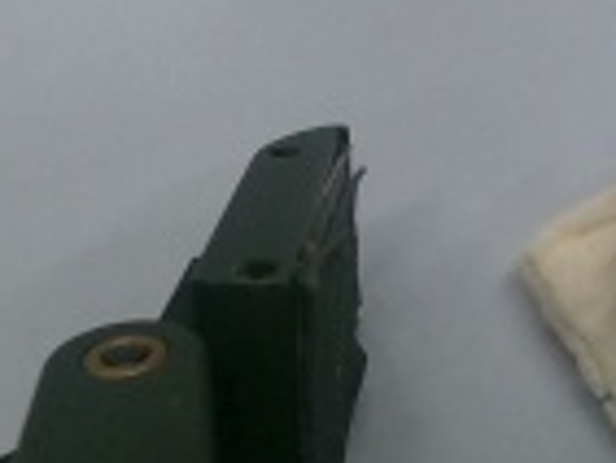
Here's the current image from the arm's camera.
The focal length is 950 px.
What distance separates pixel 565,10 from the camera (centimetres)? About 12.9 cm from the camera.
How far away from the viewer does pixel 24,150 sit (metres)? The depth is 0.128 m.
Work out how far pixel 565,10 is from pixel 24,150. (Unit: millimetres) 74 mm
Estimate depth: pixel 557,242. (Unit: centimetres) Approximately 11.3 cm.
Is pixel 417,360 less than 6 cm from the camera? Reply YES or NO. NO
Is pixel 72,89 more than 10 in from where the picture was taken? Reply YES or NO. NO
